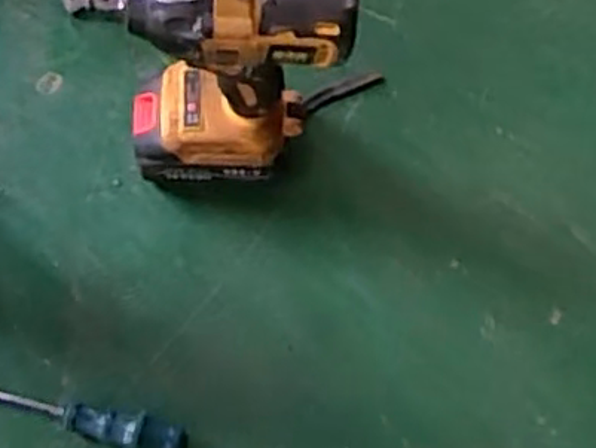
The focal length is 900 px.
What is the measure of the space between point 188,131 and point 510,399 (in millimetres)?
313

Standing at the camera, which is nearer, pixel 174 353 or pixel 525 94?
pixel 174 353

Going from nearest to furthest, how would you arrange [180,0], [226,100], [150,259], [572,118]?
[180,0], [226,100], [150,259], [572,118]

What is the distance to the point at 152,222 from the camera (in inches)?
26.96

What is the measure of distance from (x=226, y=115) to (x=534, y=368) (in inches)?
11.92

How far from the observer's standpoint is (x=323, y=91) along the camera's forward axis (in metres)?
0.723

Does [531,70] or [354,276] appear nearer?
[354,276]

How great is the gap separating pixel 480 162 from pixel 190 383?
0.955 feet

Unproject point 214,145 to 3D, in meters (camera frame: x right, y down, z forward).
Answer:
(-0.058, -0.055, 0.623)

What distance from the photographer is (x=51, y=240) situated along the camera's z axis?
676 millimetres

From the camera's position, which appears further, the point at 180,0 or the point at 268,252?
the point at 268,252

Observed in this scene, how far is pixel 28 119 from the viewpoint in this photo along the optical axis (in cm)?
69.7

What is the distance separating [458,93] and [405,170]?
0.085 meters

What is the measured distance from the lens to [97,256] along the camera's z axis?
2.223ft

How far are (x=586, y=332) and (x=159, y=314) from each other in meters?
0.325

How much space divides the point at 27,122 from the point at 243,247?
19.9 centimetres

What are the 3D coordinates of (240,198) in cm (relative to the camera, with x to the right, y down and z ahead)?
(-4.5, -2.0, 69.7)

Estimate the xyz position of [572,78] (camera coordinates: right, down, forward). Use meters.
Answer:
(0.226, -0.122, 0.776)

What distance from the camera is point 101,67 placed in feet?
2.350

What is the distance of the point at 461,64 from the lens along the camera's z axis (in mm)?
766

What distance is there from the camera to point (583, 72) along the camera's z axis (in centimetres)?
77.7

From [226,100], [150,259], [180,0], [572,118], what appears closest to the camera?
[180,0]

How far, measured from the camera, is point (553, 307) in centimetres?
72.3
